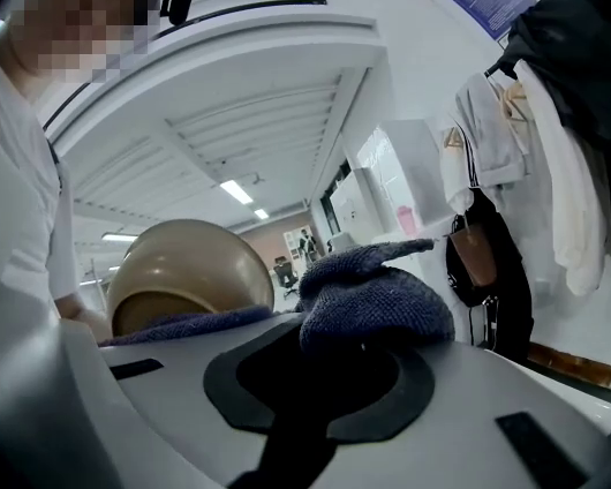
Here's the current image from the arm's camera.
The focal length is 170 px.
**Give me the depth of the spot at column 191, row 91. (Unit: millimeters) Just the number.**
1001

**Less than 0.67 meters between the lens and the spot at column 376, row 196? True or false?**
False.

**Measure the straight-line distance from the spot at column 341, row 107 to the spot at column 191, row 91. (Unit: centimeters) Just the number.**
152.8

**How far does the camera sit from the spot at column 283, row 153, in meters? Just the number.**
2.596

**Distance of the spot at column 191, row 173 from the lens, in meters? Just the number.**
2.205

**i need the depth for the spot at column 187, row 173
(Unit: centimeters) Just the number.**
215.8

